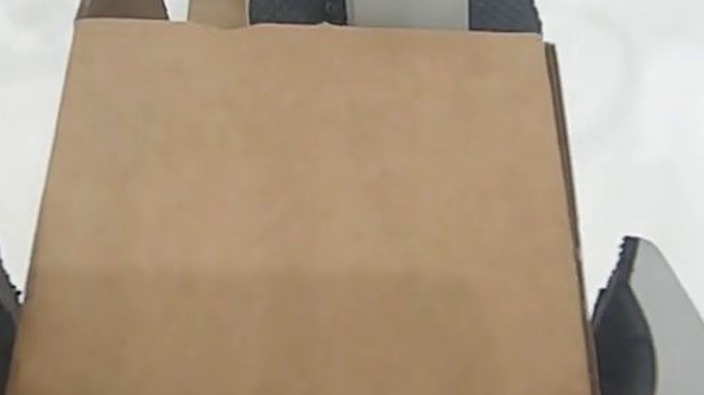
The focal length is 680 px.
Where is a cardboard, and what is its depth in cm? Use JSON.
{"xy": [308, 307], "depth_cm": 9.5}
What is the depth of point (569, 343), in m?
0.094
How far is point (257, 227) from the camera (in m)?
0.100
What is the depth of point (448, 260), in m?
0.098
